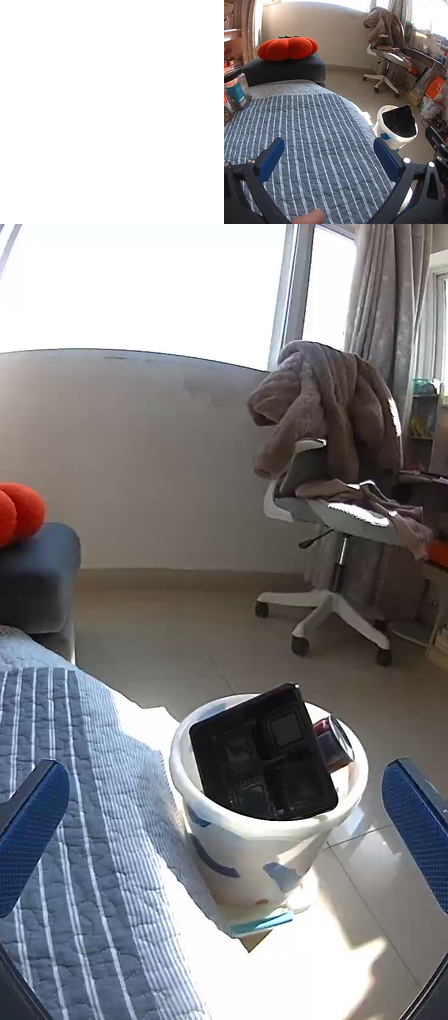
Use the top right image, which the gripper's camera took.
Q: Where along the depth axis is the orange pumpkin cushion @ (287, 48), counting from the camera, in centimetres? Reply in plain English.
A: The orange pumpkin cushion @ (287, 48) sits about 38 centimeters away.
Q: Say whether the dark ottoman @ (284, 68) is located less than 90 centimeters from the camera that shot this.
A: yes
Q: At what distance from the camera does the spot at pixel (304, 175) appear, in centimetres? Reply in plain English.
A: It's roughly 21 centimeters from the lens.
